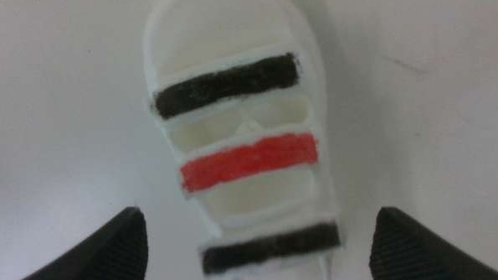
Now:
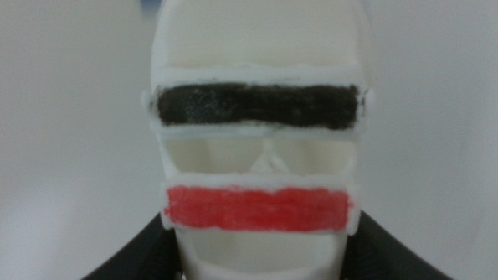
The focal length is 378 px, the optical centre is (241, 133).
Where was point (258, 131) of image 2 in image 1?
moved
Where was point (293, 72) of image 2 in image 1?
moved
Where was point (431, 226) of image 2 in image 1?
out of view
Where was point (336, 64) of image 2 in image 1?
moved
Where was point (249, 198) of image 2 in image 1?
moved
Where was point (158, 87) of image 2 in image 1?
moved
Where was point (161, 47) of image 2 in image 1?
moved
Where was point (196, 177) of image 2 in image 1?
moved
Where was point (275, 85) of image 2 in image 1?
moved
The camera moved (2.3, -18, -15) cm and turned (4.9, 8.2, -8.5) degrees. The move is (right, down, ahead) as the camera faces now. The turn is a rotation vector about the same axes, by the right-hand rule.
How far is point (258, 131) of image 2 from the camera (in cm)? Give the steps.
Match in image 1: it moved, so can't triangulate
Depth by eye ≈ 7.7 cm
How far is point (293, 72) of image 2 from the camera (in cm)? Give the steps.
Match in image 1: it moved, so can't triangulate
Depth by eye ≈ 7.8 cm
